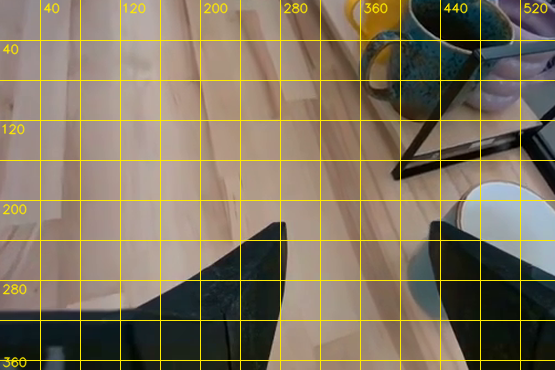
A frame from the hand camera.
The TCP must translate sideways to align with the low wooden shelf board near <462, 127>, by 14.2 centimetres right.
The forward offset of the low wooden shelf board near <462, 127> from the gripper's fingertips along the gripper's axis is 30.4 centimetres.
